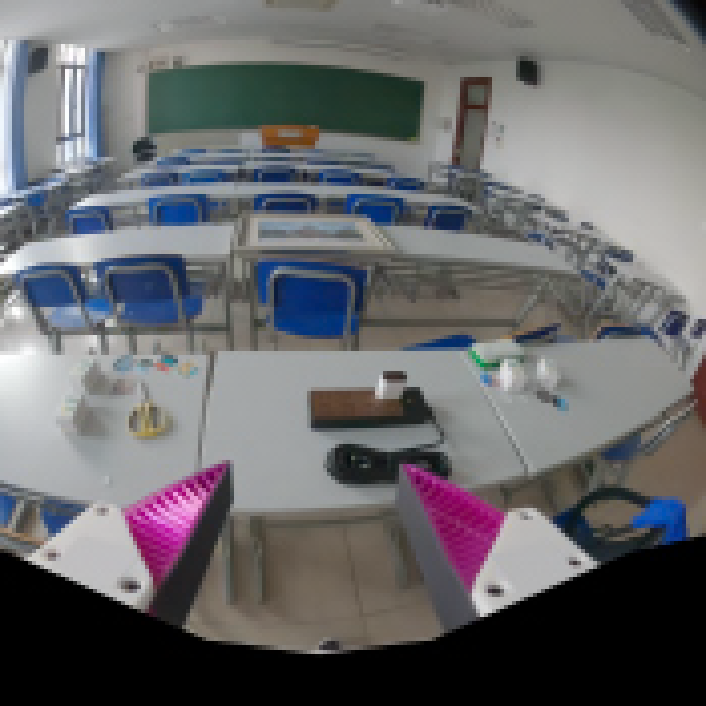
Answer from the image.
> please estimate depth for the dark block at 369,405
Roughly 65.7 centimetres from the viewpoint.
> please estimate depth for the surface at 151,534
Roughly 8.4 centimetres from the viewpoint.
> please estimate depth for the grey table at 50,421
Roughly 49.8 centimetres from the viewpoint.
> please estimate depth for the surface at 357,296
Roughly 122.4 centimetres from the viewpoint.
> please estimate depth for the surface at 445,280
Roughly 295.1 centimetres from the viewpoint.
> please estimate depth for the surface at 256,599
Roughly 94.8 centimetres from the viewpoint.
